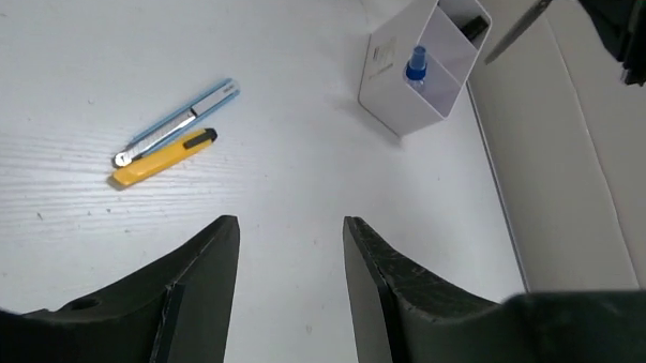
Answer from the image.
Right now, the silver-blue pen is 24.2 cm from the gripper tips.
The gap from the gripper tips to the blue-capped bottle is around 38.1 cm.
Relative to the gripper, the short yellow stick is on the left.
